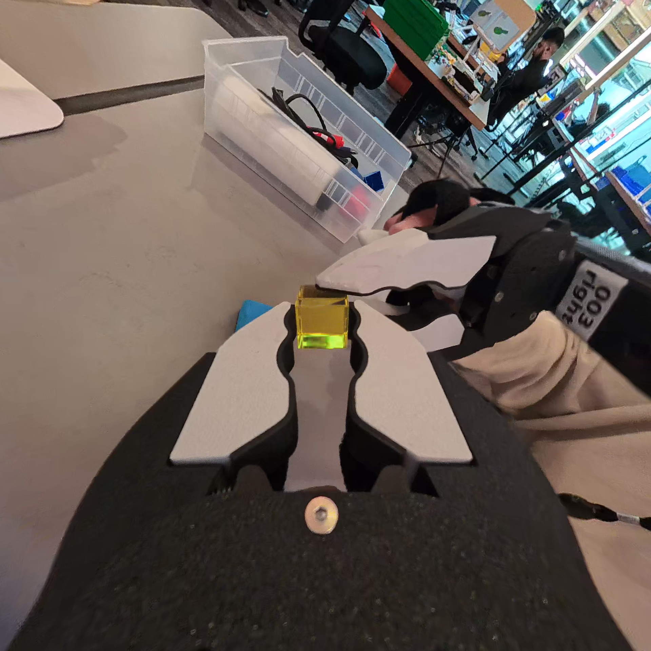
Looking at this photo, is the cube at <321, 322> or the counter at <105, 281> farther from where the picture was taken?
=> counter
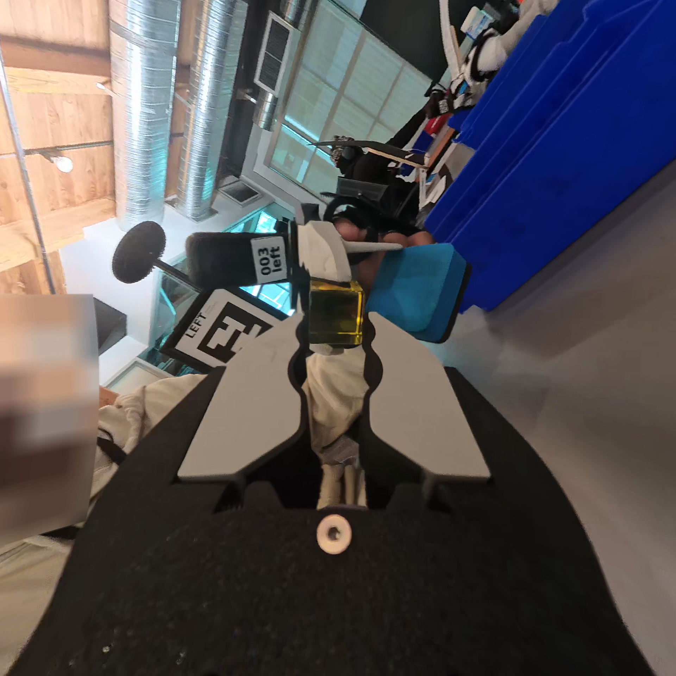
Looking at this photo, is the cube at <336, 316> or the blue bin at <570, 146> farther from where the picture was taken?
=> blue bin
